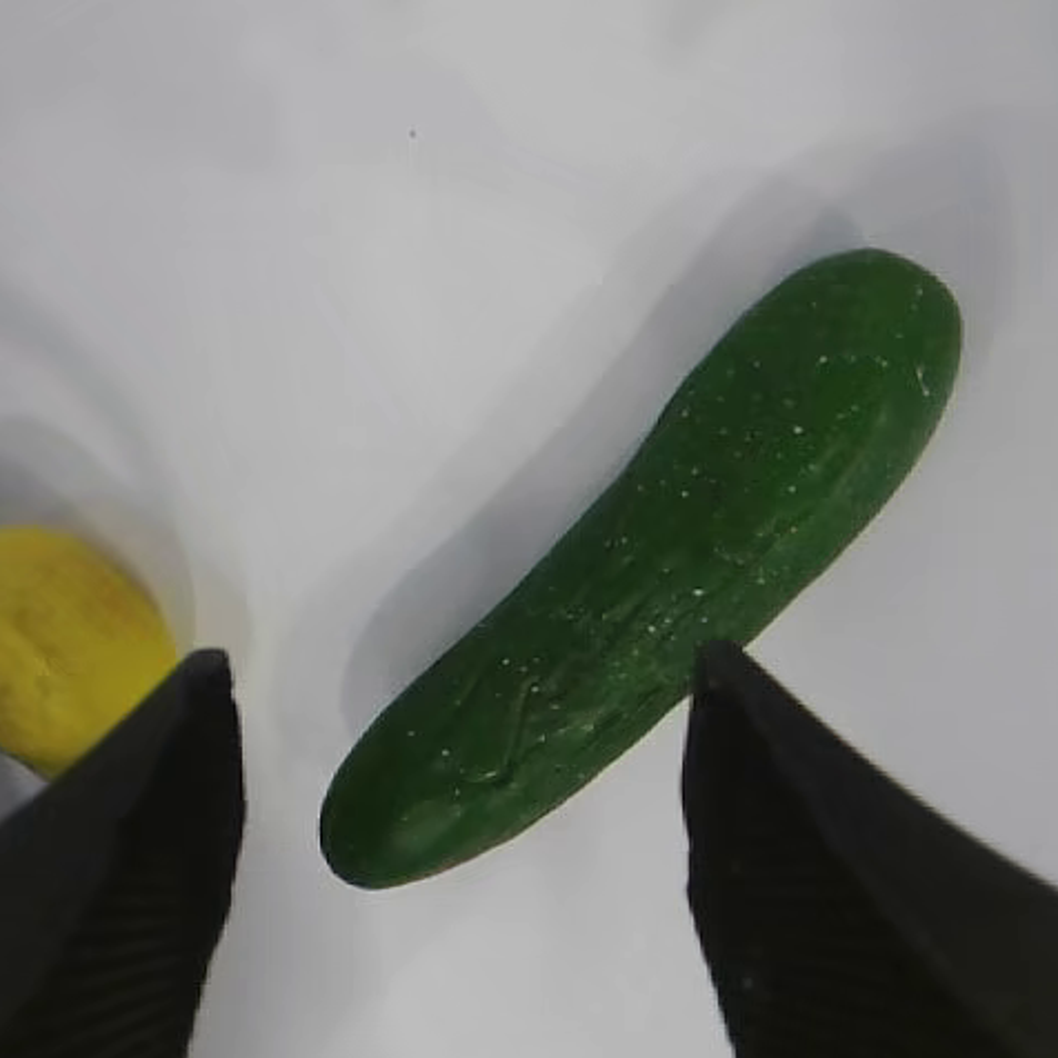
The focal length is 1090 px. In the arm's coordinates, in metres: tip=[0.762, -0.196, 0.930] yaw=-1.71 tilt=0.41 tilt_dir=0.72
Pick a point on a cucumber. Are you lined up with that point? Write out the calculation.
Cucumber: at (683, 559)
Going straight down, the gripper lands at: (609, 539)
Gap right in the picture ≈ 0.016 m
Gap up in the picture ≈ -0.003 m
Picture right, in the arm's axes = (cos(yaw), sin(yaw)) = (cos(-1.71), sin(-1.71)) = (-0.139, -0.990)
Picture up, in the arm's axes = (-sin(yaw), cos(yaw)) = (0.990, -0.139)
Move = gap right × picture right + gap up × picture up = 0.016 × (-0.139, -0.990) + (-0.003) × (0.990, -0.139) = (-0.005, -0.015) m
Goal = tip + move = (0.762, -0.196) + (-0.005, -0.015) = (0.757, -0.211) m
Length of the move = √((-0.005)² + (-0.015)²) = 0.016 m
Lined up (within 0.02 m)? 0.016 < 0.02, so yes
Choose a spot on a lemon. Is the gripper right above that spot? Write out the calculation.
Lemon: at (41, 645)
Going straight down, the gripper lands at: (609, 539)
Gap right in the picture ≈ -0.136 m
Gap up in the picture ≈ -0.034 m
Picture right, in the arm's axes = (cos(yaw), sin(yaw)) = (cos(-1.71), sin(-1.71)) = (-0.139, -0.990)
Picture up, in the arm's axes = (-sin(yaw), cos(yaw)) = (0.990, -0.139)
Move = gap right × picture right + gap up × picture up = -0.136 × (-0.139, -0.990) + (-0.034) × (0.990, -0.139) = (-0.015, 0.139) m
Goal = tip + move = (0.762, -0.196) + (-0.015, 0.139) = (0.747, -0.057) m
Length of the move = √((-0.015)² + 0.139²) = 0.140 m
Lined up (within 0.02 m)? 0.140 ≥ 0.02, so no
